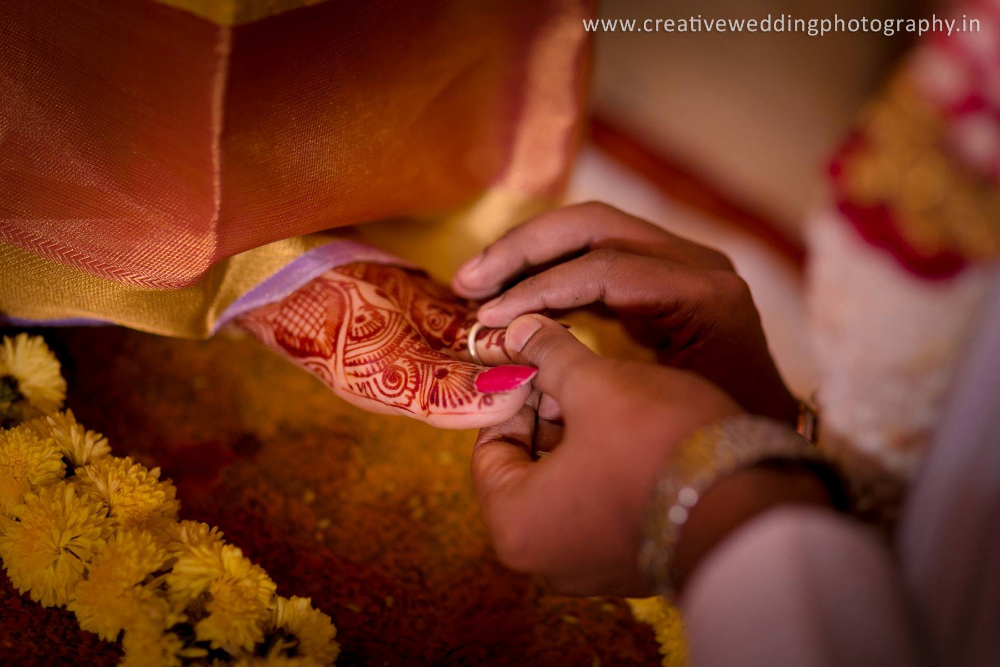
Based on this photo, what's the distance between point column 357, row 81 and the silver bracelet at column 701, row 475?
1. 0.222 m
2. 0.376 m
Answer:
1. 0.222 m
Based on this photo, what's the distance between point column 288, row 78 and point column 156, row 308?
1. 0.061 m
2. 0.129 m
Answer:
2. 0.129 m
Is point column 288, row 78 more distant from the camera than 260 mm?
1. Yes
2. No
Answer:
1. Yes
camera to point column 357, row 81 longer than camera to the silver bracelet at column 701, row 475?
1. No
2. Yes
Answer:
2. Yes
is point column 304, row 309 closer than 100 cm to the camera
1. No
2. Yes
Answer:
2. Yes
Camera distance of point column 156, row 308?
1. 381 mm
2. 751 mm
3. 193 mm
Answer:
1. 381 mm
